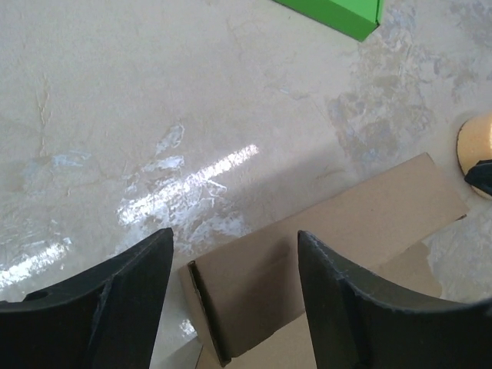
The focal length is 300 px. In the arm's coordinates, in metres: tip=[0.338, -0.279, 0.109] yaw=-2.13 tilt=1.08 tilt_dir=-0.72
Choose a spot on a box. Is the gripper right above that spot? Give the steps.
Box: pixel (243, 292)
Going straight down, the gripper lands at: (233, 236)
Gap right in the image ≈ 0.005 m
Gap up in the image ≈ -0.026 m
Image right, in the arm's axes = (cos(yaw), sin(yaw)) = (cos(-2.13), sin(-2.13)) = (-0.531, -0.848)
Image up, in the arm's axes = (-sin(yaw), cos(yaw)) = (0.848, -0.531)
Move = gap right · image right + gap up · image up = 0.005 · (-0.531, -0.848) + (-0.026) · (0.848, -0.531) = (-0.025, 0.010) m
New position = tip + move = (0.338, -0.279) + (-0.025, 0.010) = (0.313, -0.269) m
Length of the move = √((-0.025)² + 0.010²) = 0.027 m
Lined up (within 0.02 m)? 0.027 ≥ 0.02, so no
